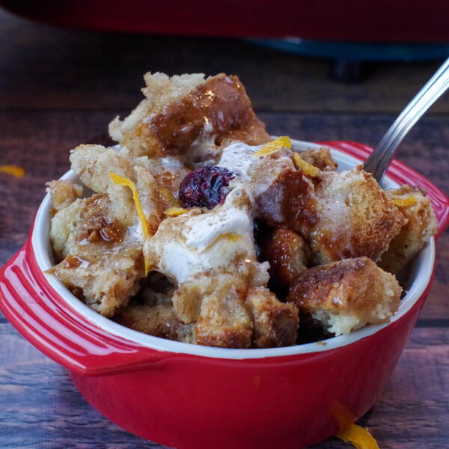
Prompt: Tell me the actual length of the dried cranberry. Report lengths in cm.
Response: 1.6

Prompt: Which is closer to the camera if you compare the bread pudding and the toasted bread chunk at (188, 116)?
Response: bread pudding

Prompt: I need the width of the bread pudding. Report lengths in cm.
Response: 9.8

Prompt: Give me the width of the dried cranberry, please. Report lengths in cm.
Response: 1.1

